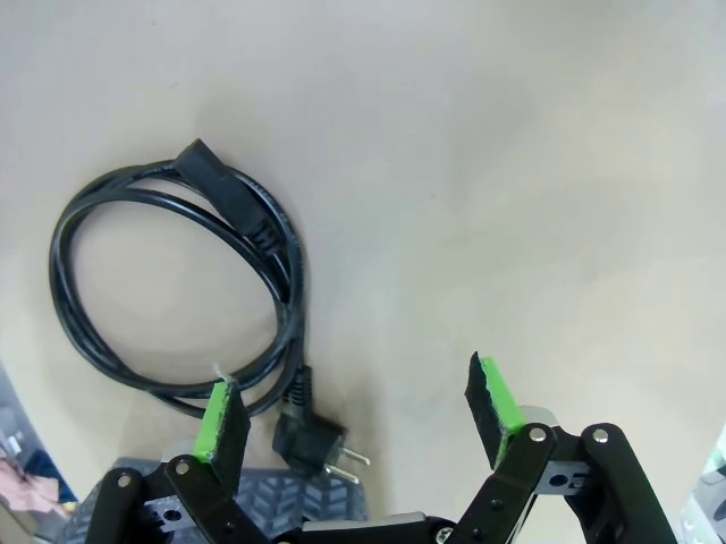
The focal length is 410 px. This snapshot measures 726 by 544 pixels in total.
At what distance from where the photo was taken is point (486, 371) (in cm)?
13.0

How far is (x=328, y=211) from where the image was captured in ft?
0.623

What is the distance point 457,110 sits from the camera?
0.172m

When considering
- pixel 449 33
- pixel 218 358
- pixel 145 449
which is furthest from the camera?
pixel 145 449

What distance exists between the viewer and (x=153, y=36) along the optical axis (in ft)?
0.527

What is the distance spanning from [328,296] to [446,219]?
6.9 centimetres

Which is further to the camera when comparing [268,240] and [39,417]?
[39,417]

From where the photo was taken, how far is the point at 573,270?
195 millimetres

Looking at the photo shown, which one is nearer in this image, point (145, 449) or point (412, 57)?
point (412, 57)

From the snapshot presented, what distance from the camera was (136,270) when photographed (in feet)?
0.670

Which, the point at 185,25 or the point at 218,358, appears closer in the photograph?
the point at 185,25

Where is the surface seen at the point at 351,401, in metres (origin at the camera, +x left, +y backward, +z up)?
(0.008, -0.227, -0.070)

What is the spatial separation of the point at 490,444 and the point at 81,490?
383 millimetres

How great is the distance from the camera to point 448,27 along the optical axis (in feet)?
0.519

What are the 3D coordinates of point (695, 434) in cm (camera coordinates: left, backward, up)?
(-26.7, -23.6, -12.6)

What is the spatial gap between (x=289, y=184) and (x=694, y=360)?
0.918ft

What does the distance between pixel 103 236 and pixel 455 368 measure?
20.9 cm

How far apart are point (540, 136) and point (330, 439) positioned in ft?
0.611

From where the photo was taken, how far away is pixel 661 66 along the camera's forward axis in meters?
0.154

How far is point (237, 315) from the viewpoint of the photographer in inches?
8.30

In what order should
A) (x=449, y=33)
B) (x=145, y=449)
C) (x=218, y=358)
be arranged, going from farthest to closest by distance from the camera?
(x=145, y=449) → (x=218, y=358) → (x=449, y=33)

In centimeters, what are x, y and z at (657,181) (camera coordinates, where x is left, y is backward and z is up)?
(-15.5, -17.6, 5.1)

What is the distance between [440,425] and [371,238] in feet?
0.393
